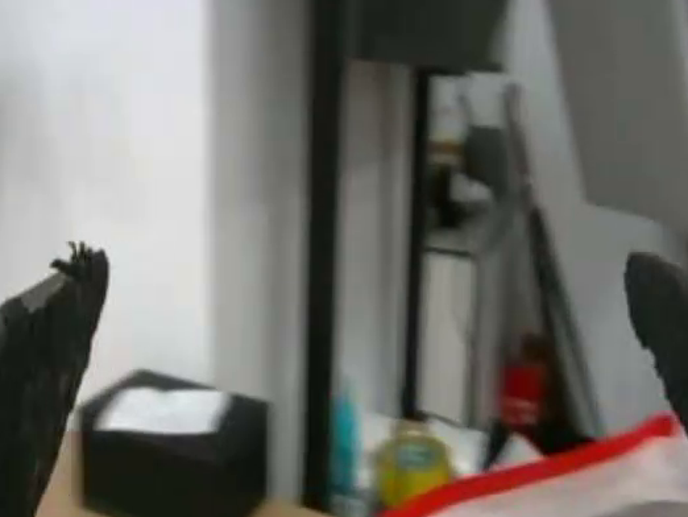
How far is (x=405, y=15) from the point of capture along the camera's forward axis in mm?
923

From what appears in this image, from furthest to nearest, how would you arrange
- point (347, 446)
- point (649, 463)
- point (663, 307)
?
point (347, 446) > point (649, 463) > point (663, 307)

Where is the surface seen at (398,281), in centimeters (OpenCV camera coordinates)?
(11.8, 3.7, 139.0)

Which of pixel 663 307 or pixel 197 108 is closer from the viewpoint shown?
pixel 663 307

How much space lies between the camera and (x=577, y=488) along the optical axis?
0.842 feet

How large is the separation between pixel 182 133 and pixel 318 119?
0.575 feet

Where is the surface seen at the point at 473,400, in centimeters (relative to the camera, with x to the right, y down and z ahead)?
(39.9, 32.6, 197.8)

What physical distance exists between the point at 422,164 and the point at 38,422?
128.3cm

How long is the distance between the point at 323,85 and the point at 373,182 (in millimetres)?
397

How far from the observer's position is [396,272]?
1369mm

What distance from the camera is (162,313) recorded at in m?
0.827

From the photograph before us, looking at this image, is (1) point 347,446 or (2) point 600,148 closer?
(1) point 347,446

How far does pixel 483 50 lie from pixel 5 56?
841 mm

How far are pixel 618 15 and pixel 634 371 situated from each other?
60.95 inches

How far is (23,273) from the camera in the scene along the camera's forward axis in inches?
35.66

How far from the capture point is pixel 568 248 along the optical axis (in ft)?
8.916

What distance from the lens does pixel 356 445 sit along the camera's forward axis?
42.54 inches

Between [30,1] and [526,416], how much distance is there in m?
2.231

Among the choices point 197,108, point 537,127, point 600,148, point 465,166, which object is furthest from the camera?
point 537,127

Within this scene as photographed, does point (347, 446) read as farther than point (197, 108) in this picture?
Yes

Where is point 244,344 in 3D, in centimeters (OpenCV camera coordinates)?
(-13.8, 8.9, 88.5)

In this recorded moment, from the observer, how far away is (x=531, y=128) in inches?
106.35

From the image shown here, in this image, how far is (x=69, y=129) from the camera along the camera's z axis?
84.3 centimetres
